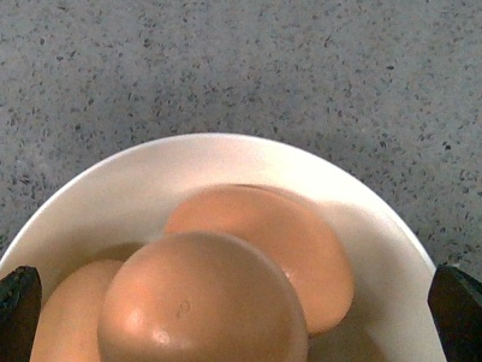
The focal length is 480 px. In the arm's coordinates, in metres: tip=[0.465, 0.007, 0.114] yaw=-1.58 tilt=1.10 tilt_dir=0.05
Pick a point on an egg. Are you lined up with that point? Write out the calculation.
Egg: at (204, 334)
Where the gripper would land if it went straight down: (226, 280)
Gap right in the image ≈ -0.004 m
Gap up in the image ≈ -0.014 m
Image right, in the arm's axes = (cos(yaw), sin(yaw)) = (cos(-1.58), sin(-1.58)) = (-0.009, -1.000)
Image up, in the arm's axes = (-sin(yaw), cos(yaw)) = (1.000, -0.009)
Move = gap right × image right + gap up × image up = -0.004 × (-0.009, -1.000) + (-0.014) × (1.000, -0.009) = (-0.014, 0.004) m
New position = tip + move = (0.465, 0.007) + (-0.014, 0.004) = (0.451, 0.011) m
Length of the move = √((-0.014)² + 0.004²) = 0.015 m
Lined up (within 0.02 m)? 0.015 < 0.02, so yes
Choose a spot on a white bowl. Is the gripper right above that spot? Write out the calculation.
White bowl: at (113, 208)
Where the gripper would land if it went straight down: (226, 280)
Gap right in the image ≈ -0.032 m
Gap up in the image ≈ 0.032 m
Image right, in the arm's axes = (cos(yaw), sin(yaw)) = (cos(-1.58), sin(-1.58)) = (-0.009, -1.000)
Image up, in the arm's axes = (-sin(yaw), cos(yaw)) = (1.000, -0.009)
Move = gap right × image right + gap up × image up = -0.032 × (-0.009, -1.000) + 0.032 × (1.000, -0.009) = (0.032, 0.032) m
New position = tip + move = (0.465, 0.007) + (0.032, 0.032) = (0.497, 0.039) m
Length of the move = √(0.032² + 0.032²) = 0.045 m
Lined up (within 0.02 m)? 0.045 ≥ 0.02, so no
